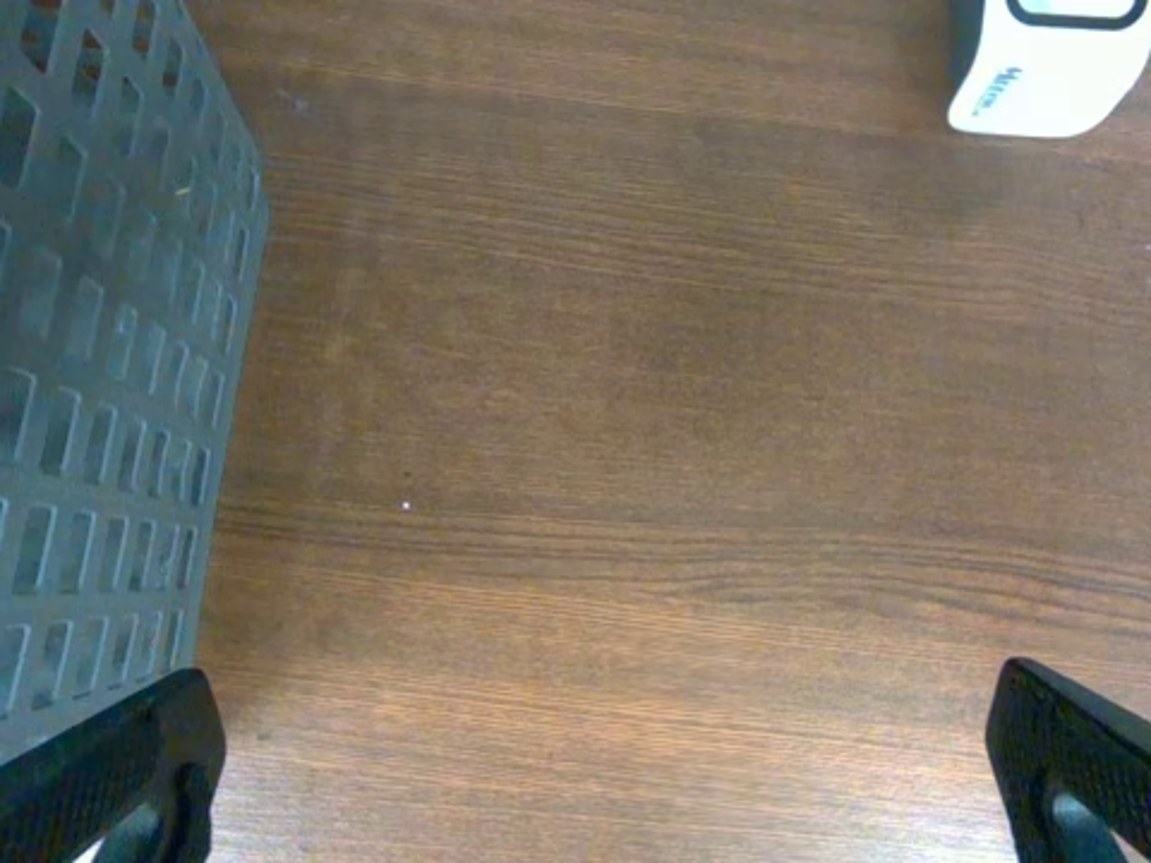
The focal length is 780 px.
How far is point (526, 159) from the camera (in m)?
0.448
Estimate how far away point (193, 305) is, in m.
0.344
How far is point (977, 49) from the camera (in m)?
0.412
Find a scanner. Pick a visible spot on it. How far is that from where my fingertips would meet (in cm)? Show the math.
Where the fingertips would meet: at (603, 709), depth ≈ 9.5 cm
Scanner: at (1051, 61), depth ≈ 40.5 cm
Ahead = object depth - fingertip depth = 40.5 - 9.5 = 31.0 cm
Right of the fingertips ≈ 23.2 cm
Down from the fingertips ≈ -23.0 cm
Total distance = √(ahead² + right² + down²) = √(31.0² + 23.2² + (-23.0)²) = 45.0 cm
